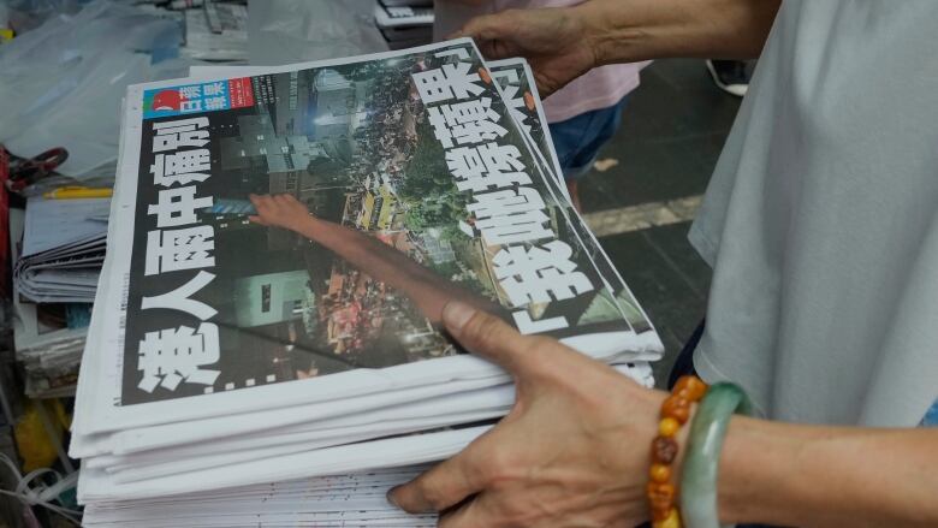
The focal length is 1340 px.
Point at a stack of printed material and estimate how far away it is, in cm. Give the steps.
Pixel: (48, 321)
Opposite edges: (41, 201), (51, 396)
Apparent span = sqrt((51 - 41)^2 + (396 - 201)^2) = 195 px
Real span: about 17.0 cm
Distance = focal length * real span / apparent span = 1340 * 17.0 / 195 = 116.8 cm
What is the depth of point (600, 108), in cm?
135.9
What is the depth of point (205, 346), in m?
0.75
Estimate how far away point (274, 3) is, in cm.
142.4
